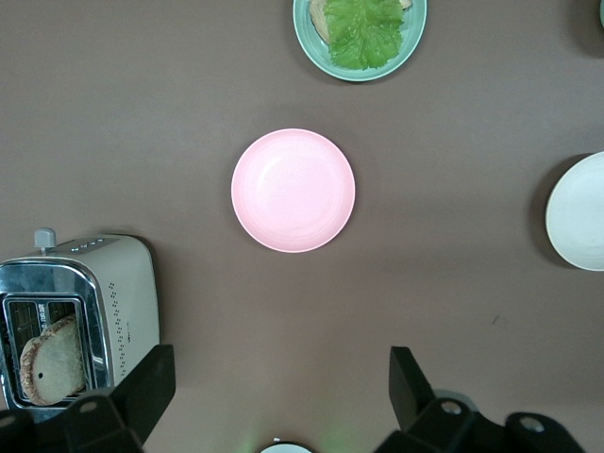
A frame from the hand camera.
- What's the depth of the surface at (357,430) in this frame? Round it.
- 0.69 m
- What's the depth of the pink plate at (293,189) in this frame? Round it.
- 0.61 m
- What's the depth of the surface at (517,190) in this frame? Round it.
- 0.60 m
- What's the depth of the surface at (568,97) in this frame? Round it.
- 0.58 m
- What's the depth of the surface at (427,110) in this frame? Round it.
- 0.59 m
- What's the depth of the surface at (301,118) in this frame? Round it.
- 0.59 m
